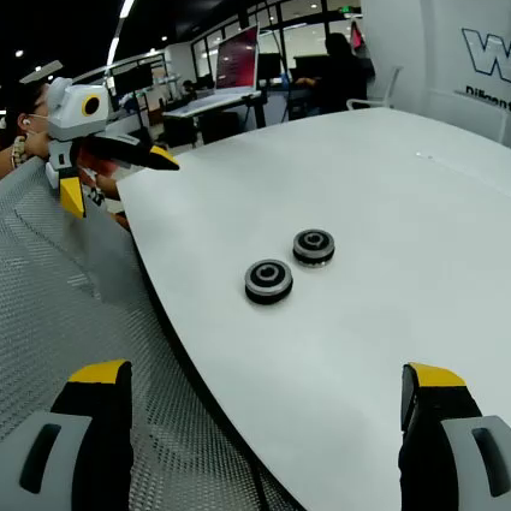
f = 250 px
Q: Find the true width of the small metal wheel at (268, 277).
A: about 4.1cm
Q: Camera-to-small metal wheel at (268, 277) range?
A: about 22.1cm
